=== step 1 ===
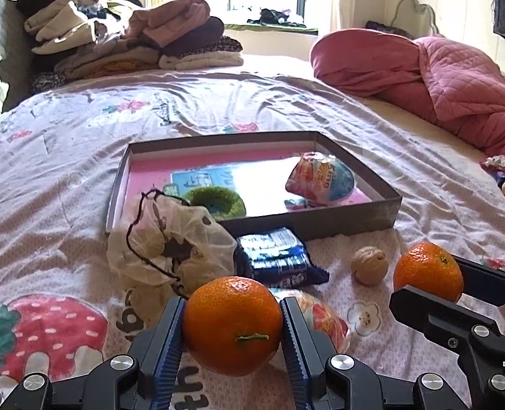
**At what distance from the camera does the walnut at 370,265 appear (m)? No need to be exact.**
0.23 m.

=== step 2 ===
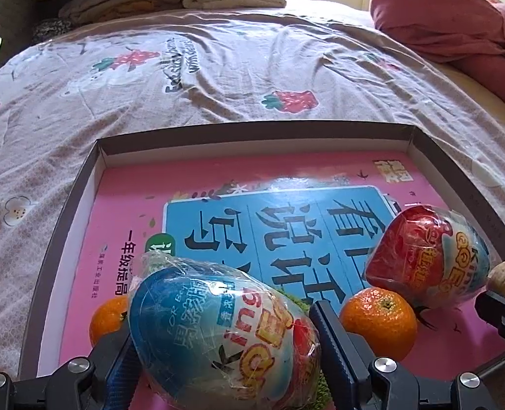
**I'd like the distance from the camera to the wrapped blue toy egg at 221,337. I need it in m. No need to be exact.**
0.07 m.

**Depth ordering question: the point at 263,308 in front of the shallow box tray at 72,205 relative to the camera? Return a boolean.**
True

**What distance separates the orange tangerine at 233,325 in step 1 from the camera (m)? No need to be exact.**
0.10 m.

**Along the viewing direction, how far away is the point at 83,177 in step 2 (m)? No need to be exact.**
0.20 m.

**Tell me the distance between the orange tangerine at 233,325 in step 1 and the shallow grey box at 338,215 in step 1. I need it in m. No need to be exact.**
0.21 m.

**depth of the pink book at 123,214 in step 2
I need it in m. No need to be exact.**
0.20 m.

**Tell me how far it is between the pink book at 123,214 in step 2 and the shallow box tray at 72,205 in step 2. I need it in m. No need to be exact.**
0.04 m.

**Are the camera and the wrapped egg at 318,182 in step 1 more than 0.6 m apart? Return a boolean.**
False

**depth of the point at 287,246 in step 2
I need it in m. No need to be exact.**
0.19 m.

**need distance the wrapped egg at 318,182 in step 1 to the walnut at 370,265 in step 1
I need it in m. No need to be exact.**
0.11 m.

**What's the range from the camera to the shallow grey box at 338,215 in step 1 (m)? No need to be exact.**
0.28 m.

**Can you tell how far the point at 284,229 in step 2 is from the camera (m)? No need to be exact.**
0.20 m.

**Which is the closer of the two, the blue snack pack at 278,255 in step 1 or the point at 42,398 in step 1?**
The point at 42,398 in step 1.

